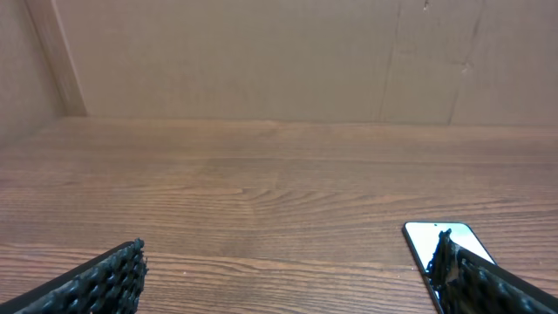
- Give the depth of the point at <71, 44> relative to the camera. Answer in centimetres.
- The camera is 58.2 centimetres from the point at <71, 44>.
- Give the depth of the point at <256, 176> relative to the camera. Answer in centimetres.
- The camera is 43.8 centimetres from the point at <256, 176>.
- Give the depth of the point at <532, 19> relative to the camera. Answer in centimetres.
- The camera is 50.1 centimetres from the point at <532, 19>.
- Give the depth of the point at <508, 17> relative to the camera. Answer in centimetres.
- The camera is 50.2 centimetres from the point at <508, 17>.
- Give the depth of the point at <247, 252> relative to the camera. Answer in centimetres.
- The camera is 31.0 centimetres from the point at <247, 252>.
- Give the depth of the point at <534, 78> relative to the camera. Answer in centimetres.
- The camera is 54.7 centimetres from the point at <534, 78>.
